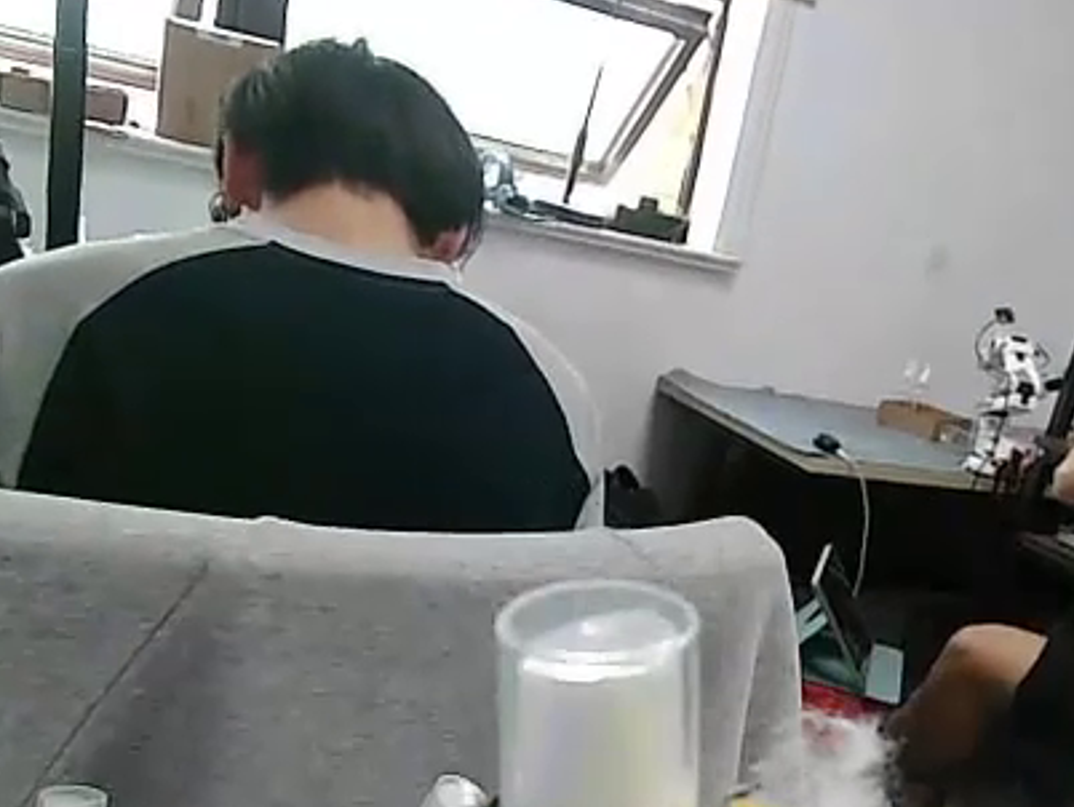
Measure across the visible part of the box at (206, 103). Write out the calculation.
Actual size ≈ 20.4 cm
Opposite edges: (197, 143), (224, 31)
Apparent size = sqrt((224 - 197)^2 + (143 - 31)^2) = 115 px
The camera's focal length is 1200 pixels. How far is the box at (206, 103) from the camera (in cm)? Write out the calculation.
Depth = focal length * actual size / apparent size = 1200 * 20.4 / 115 = 212.9 cm
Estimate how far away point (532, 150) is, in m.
2.642
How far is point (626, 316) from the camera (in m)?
2.819
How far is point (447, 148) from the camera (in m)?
0.825
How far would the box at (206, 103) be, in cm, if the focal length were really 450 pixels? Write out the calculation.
Depth = focal length * actual size / apparent size = 450 * 20.4 / 115 = 79.8 cm
